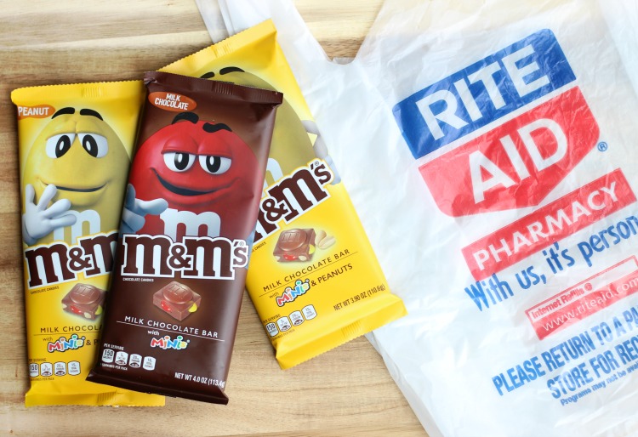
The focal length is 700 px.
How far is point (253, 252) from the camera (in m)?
0.432
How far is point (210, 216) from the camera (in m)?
0.418
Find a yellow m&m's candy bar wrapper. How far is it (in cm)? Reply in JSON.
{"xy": [72, 229], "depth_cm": 42.7}
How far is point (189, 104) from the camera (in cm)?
41.9
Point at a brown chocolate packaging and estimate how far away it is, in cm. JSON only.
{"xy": [185, 238], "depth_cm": 41.8}
